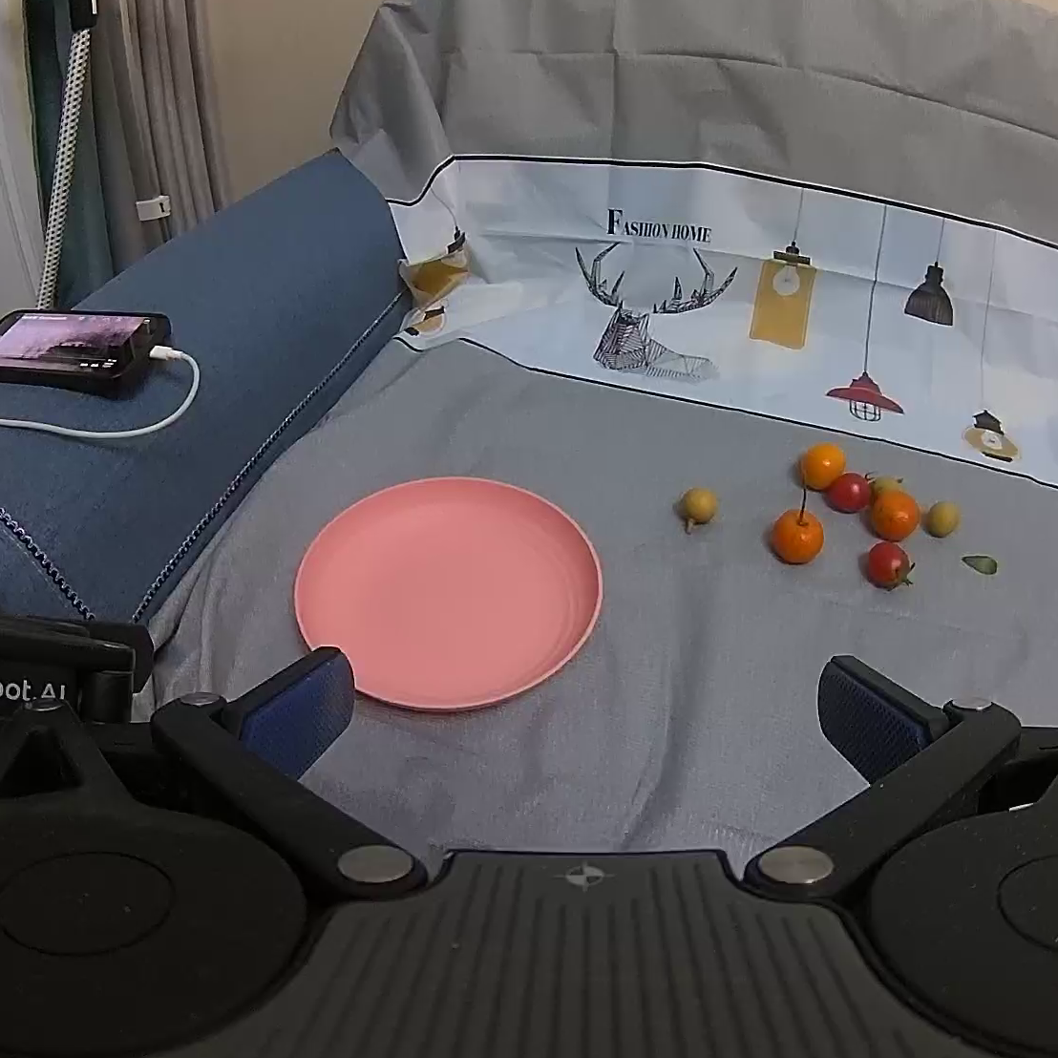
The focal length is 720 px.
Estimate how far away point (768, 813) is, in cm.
35.9
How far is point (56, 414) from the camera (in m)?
0.353
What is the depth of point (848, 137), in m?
0.658
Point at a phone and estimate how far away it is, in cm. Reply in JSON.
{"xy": [97, 351], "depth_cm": 38.2}
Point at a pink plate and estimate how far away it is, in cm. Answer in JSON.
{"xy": [458, 593], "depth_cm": 46.8}
